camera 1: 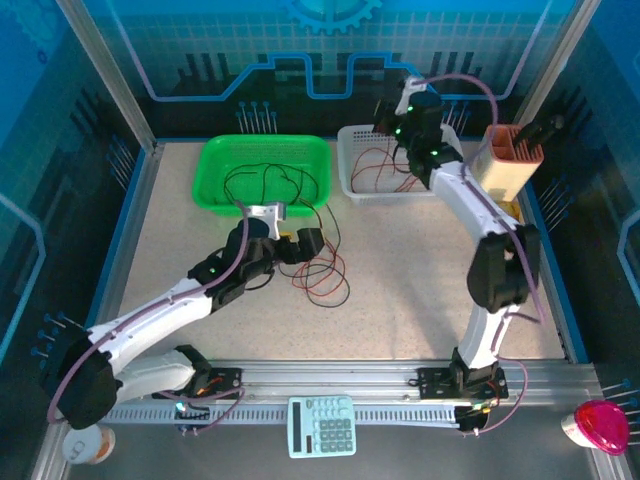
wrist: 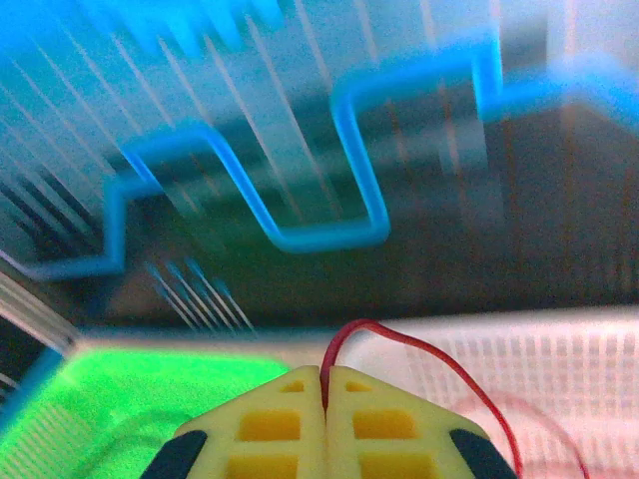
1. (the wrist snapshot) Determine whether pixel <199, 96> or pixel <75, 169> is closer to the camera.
Pixel <199, 96>
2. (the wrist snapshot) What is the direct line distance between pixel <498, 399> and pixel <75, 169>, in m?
0.478 meters
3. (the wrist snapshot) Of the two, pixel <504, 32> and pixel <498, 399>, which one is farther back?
Pixel <498, 399>
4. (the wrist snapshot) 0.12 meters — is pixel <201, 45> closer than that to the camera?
No
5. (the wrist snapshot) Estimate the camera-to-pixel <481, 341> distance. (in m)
0.311 meters
